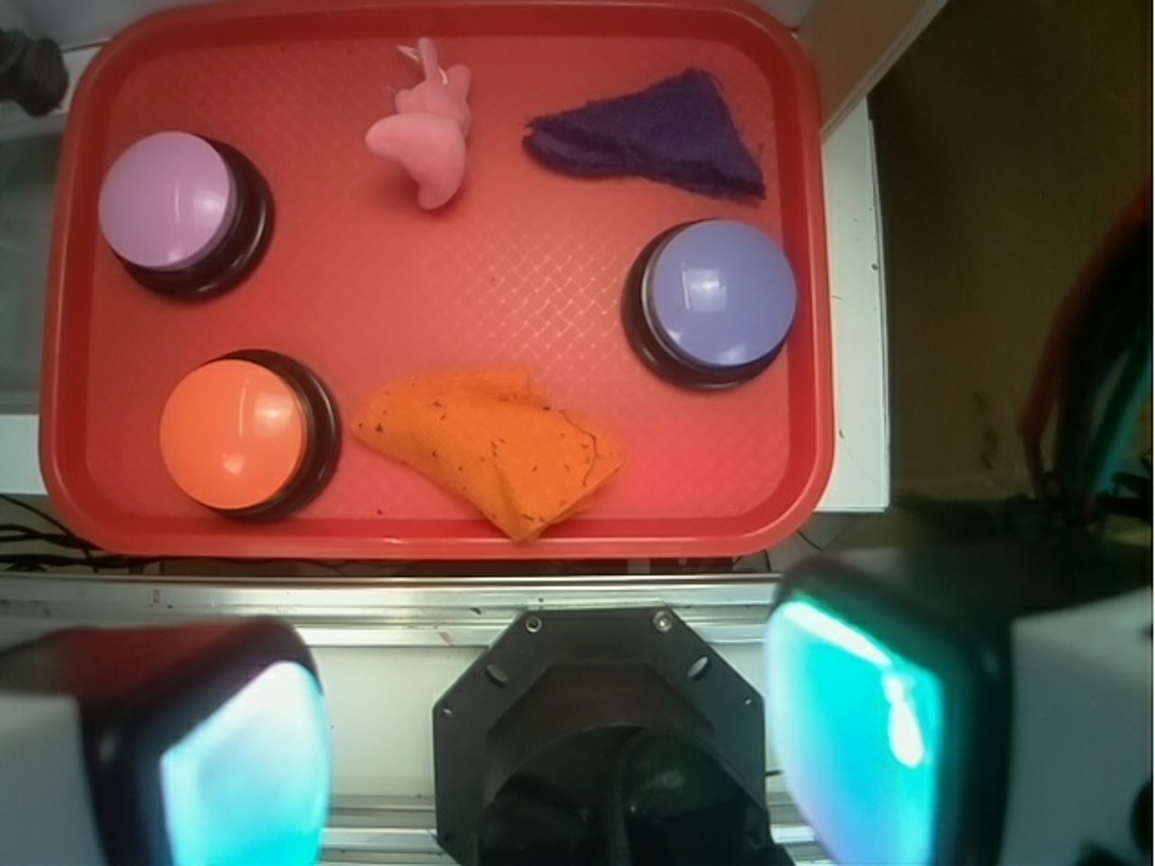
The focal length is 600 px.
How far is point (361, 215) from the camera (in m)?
0.312
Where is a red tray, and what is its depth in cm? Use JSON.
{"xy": [452, 524], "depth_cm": 30.3}
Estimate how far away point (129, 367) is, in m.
0.305
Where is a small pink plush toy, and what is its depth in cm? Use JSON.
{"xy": [425, 132], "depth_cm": 27.2}
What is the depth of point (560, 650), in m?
0.278
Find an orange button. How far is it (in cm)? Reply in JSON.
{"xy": [231, 433], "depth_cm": 27.1}
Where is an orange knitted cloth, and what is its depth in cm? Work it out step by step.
Position in the image: (493, 448)
Endpoints: (402, 381), (587, 500)
Span in pixels = √((587 - 402)² + (500 - 381)²) = 220 px
True span ≈ 10.6 cm
Distance = focal length · true span / span in pixels = 600 · 10.6 / 220 = 28.9 cm
